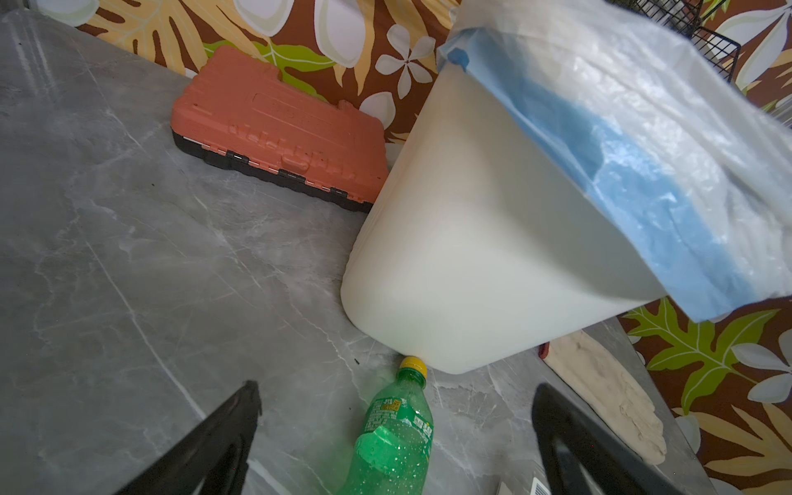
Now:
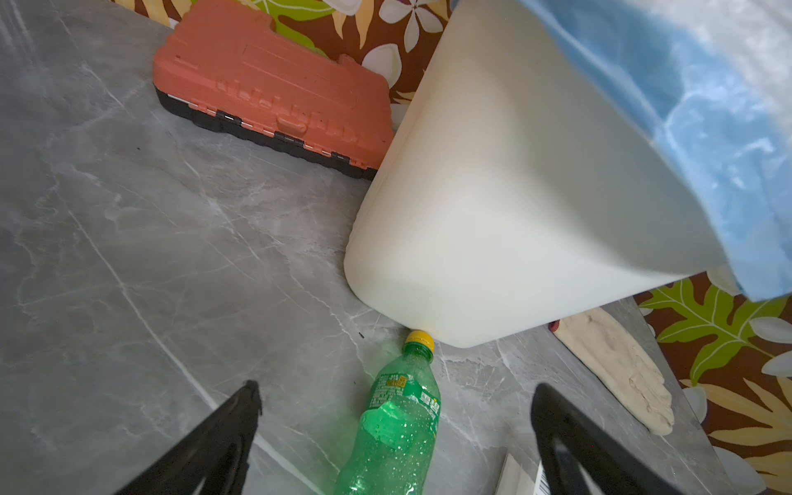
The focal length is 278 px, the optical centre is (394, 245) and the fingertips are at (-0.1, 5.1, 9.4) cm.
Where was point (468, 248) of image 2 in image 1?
[455, 276]
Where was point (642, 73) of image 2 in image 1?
[574, 144]
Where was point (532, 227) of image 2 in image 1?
[510, 258]
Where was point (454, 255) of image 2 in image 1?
[443, 283]
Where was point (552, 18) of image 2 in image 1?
[509, 101]
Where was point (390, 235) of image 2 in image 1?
[385, 265]
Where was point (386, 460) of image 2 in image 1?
[380, 482]
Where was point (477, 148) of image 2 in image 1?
[459, 192]
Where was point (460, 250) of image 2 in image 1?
[448, 279]
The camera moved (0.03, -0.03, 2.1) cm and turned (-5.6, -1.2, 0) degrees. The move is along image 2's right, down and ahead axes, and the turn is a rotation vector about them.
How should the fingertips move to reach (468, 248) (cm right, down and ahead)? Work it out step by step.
Same point in image 1: (455, 276)
Lens distortion: small
Corrected for the turn = (455, 276) rotated by (5.6, 1.2, 0) degrees = (461, 249)
Shift in x = 461 - 468 = -7 px, too small to triangulate
Depth by eye ≈ 18.7 cm
Right of the camera = (x - centre x) · depth / focal length = (468 - 394) · 18.7 / 278 = 5.0 cm
Down from the camera = (y - centre y) · depth / focal length = (248 - 245) · 18.7 / 278 = 0.2 cm
Offset = (right, down, depth) - fingertips = (5.0, 0.2, 18.7) - (-0.1, 5.1, 9.4) = (5.1, -4.9, 9.3) cm
Between the fingers? no
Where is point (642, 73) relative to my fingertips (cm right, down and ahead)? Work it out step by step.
Same point in image 1: (574, 144)
Lens distortion: small
Corrected for the turn = (574, 144) rotated by (5.6, 1.2, 0) degrees = (590, 110)
Shift in x = 590 - 642 = -52 px
Pixels from centre = 590 - 394 = 196 px
Depth = (focal length · move right - pixels from centre · move ahead) / shift = (278 · 0.03 - 196 · 2.1) / (-52) = (8.34 - 411.6) / (-52) = -403.26 / (-52) = 7.8 cm
Right of the camera ≈ 7.0 cm
Down from the camera ≈ -4.5 cm
Offset = (right, down, depth) - fingertips = (7.0, -4.5, 7.8) - (-0.1, 5.1, 9.4) = (7.1, -9.6, -1.6) cm
Between the fingers? no
